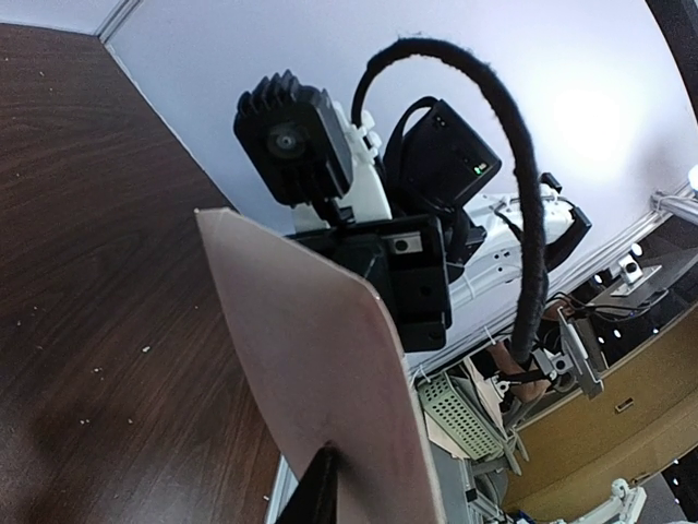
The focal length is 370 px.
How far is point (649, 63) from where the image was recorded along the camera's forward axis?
0.51m

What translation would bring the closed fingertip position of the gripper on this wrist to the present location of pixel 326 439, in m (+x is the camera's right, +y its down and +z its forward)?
(-0.010, -0.007, 0.002)

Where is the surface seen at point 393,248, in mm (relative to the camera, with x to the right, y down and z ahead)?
(17, -12, 176)

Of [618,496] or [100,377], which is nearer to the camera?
[100,377]

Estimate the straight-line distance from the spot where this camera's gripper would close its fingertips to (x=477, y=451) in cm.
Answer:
87.2

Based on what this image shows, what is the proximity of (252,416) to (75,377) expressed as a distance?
196 mm

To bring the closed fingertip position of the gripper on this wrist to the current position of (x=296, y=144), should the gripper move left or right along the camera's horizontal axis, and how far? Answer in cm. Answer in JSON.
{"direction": "left", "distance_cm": 2.5}

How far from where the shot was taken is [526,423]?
2.53m

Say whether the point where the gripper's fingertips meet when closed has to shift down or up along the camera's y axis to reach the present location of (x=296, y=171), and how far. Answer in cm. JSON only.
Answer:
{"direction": "up", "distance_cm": 9.4}

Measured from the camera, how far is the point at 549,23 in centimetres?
51.0

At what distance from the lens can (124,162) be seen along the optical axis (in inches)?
16.15

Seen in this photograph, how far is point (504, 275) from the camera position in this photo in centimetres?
48.0

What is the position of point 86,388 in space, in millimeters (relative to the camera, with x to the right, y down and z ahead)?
(-212, 90, 223)

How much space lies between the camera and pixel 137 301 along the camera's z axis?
32.1 cm

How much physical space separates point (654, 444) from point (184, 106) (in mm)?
3058

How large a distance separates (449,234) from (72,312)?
0.32 metres

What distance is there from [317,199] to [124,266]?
0.29 meters

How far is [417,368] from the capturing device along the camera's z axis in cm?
80.4

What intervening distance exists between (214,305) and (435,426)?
1.905 feet

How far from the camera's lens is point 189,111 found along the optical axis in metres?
0.60

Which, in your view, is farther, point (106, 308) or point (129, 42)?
point (129, 42)

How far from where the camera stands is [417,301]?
0.18 metres

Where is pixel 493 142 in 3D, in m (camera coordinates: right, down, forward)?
(0.244, -0.236, 0.607)

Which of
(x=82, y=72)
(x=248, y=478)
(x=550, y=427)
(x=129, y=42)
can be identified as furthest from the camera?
(x=550, y=427)

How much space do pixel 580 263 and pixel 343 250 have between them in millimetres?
719

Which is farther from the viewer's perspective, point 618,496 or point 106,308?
point 618,496

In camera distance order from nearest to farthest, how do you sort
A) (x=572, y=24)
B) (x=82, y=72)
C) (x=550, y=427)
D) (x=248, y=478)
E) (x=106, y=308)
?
(x=106, y=308)
(x=248, y=478)
(x=82, y=72)
(x=572, y=24)
(x=550, y=427)
